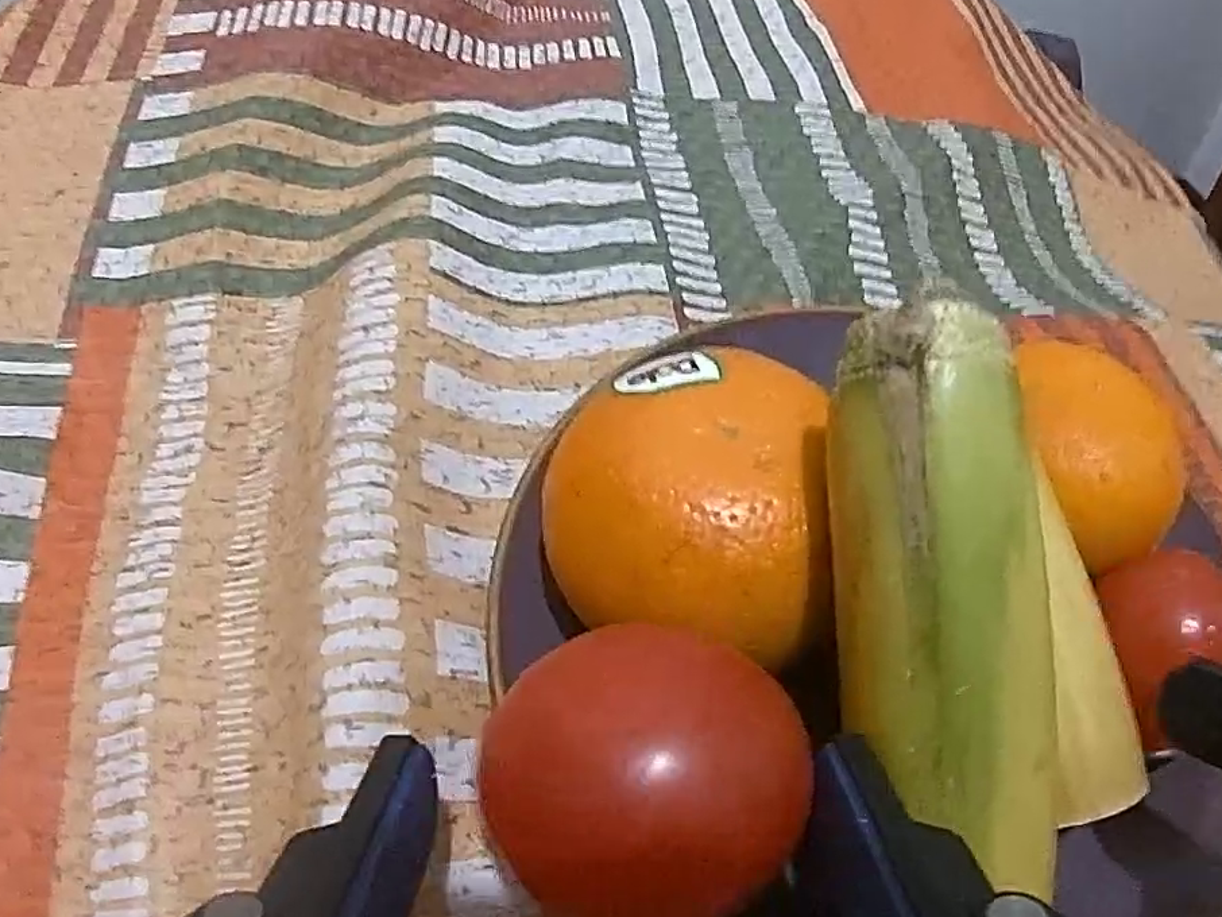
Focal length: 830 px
Quick check: the red tomato near (649,786) wider than 2.8cm? Answer yes or no. Answer: Yes
What's the straight distance from the red tomato near (649,786) over to the striped bedspread near (224,429)? Use cm. Tell me briefly. Answer: Roughly 16.6cm in a straight line.
